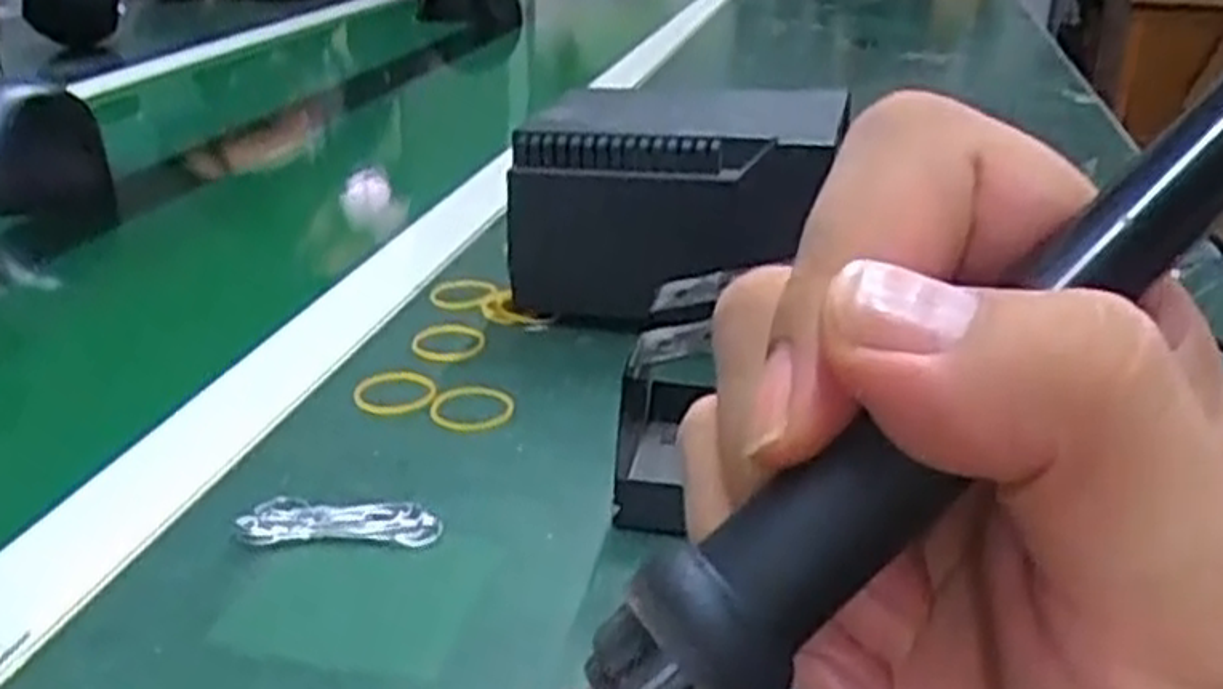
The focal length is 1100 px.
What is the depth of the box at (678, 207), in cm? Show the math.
Opposite edges: (506, 176), (826, 176)
Physical span ~ 14.8 cm
Span in pixels = 826 - 506 = 320 px
Depth = focal length * physical span / span in pixels = 1100 * 14.8 / 320 = 50.9 cm
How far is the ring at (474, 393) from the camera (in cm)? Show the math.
Opposite edges: (428, 410), (515, 410)
Physical span ~ 3.4 cm
Span in pixels = 515 - 428 = 87 px
Depth = focal length * physical span / span in pixels = 1100 * 3.4 / 87 = 43.0 cm
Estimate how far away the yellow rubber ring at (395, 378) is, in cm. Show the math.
Opposite edges: (352, 396), (437, 389)
Physical span ~ 3.4 cm
Span in pixels = sqrt((437 - 352)**2 + (396 - 389)**2) = 85 px
Depth = focal length * physical span / span in pixels = 1100 * 3.4 / 85 = 44.0 cm
